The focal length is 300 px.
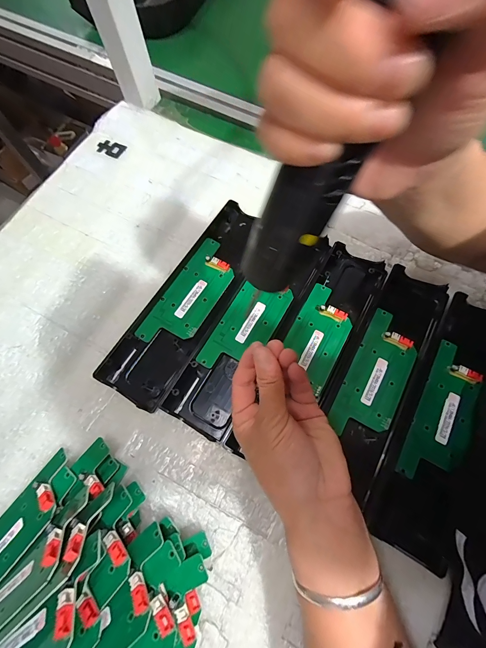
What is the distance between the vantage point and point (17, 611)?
0.20 meters

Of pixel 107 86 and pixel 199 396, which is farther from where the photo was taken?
pixel 107 86

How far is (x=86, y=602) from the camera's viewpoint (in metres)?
0.21

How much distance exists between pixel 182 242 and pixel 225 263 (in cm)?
7.0

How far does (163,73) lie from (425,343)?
1.832 ft

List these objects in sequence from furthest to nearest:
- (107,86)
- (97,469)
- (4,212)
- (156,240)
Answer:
(4,212)
(107,86)
(156,240)
(97,469)

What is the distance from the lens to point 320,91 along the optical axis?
0.09 meters

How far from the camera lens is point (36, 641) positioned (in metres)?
0.19

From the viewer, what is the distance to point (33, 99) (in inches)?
53.86

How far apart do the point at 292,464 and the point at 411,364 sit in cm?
18.2

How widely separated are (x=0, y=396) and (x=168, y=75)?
0.52 m

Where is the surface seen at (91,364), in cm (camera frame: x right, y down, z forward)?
(-15.7, 4.2, 31.8)

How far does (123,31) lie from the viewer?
0.38 metres

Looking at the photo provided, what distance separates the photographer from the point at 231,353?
12.08 inches

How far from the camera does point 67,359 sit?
323 millimetres

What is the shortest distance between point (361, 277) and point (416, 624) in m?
0.31

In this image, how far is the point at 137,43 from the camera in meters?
0.40

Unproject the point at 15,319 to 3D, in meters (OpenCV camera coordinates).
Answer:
(-0.252, -0.005, 0.342)

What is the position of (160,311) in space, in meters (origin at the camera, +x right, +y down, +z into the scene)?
(-0.088, -0.014, 0.325)

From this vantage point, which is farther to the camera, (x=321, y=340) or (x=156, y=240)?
(x=156, y=240)

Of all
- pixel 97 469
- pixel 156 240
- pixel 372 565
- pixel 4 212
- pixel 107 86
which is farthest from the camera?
pixel 4 212

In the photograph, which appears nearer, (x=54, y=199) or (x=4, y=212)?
(x=54, y=199)

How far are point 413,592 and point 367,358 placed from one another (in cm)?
19.2
